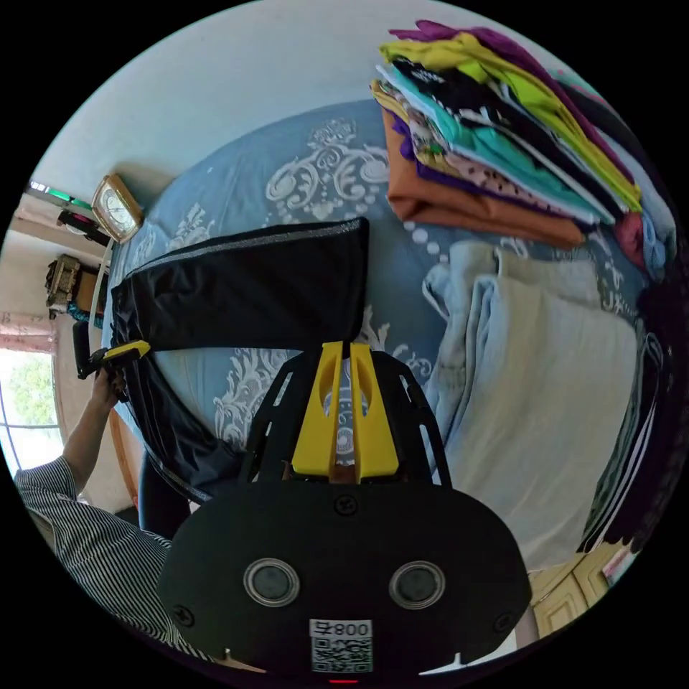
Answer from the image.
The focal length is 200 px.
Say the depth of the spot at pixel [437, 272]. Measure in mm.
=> It's roughly 163 mm from the lens.
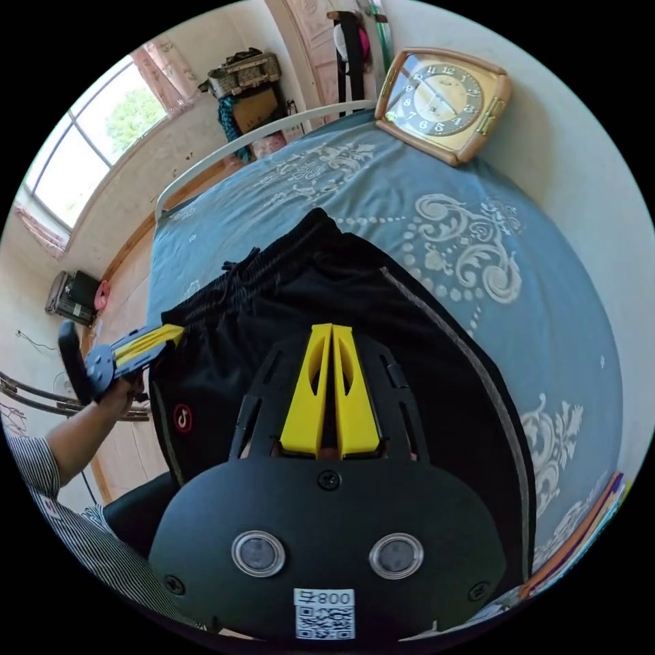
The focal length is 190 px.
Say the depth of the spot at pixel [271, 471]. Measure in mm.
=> It's roughly 46 mm from the lens.
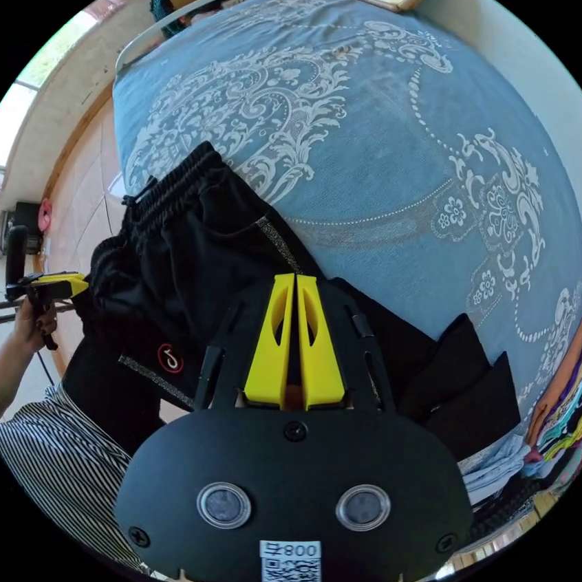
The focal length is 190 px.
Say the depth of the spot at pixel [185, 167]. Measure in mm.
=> It's roughly 175 mm from the lens.
